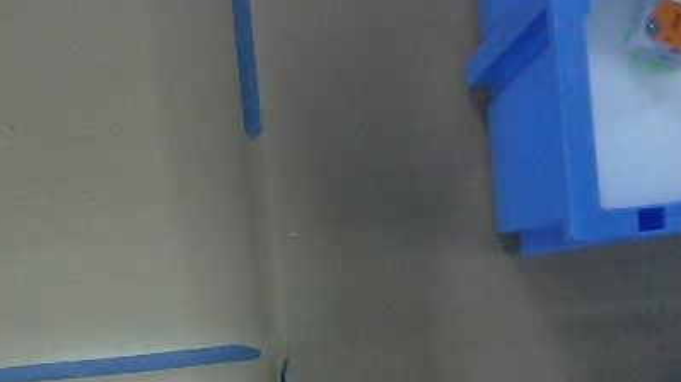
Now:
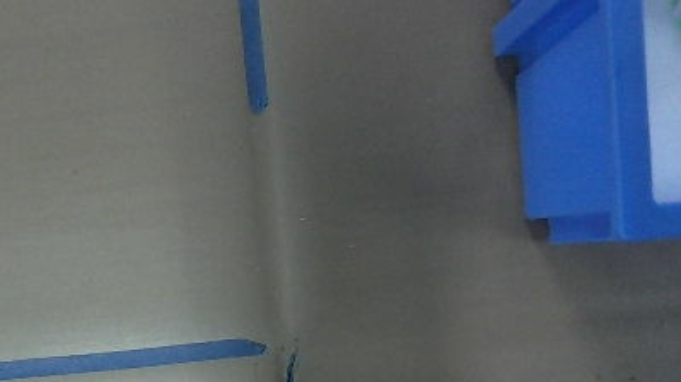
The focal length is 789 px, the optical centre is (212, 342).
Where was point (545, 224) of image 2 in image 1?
[516, 237]
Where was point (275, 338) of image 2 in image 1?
[269, 344]
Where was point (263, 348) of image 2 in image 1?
[258, 353]
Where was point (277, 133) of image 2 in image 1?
[270, 156]
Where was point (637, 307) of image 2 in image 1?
[603, 315]
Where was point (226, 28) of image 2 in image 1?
[224, 61]
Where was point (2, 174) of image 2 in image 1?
[18, 193]
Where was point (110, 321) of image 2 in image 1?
[116, 328]
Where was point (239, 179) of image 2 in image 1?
[236, 198]
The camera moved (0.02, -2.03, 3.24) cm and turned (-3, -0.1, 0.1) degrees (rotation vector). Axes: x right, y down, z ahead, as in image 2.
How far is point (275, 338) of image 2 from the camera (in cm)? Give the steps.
Match in image 1: (269, 344)
Lens distortion: small
Without the rotation = (269, 344) rotated by (3, 0.1, -0.1) degrees = (270, 303)
Parallax in y = 303 − 338 = -35 px
Pixels from centre = 303 − 342 = -39 px
Depth = (focal length × move down − pixels from centre × move ahead) / parallax = (789 × (-2.03) − (-39) × 3.24) / (-35) = (-1601.67 − (-126.36)) / (-35) = -1475.31 / (-35) = 42.2 cm
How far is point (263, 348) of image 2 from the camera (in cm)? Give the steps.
Match in image 1: (258, 353)
Lens distortion: small
Without the rotation = (258, 353) rotated by (3, 0.1, -0.1) degrees = (259, 312)
Parallax in y = 312 − 348 = -36 px
Pixels from centre = 312 − 342 = -30 px
Depth = (focal length × move down − pixels from centre × move ahead) / parallax = (789 × (-2.03) − (-30) × 3.24) / (-36) = (-1601.67 − (-97.2)) / (-36) = -1504.47 / (-36) = 41.8 cm
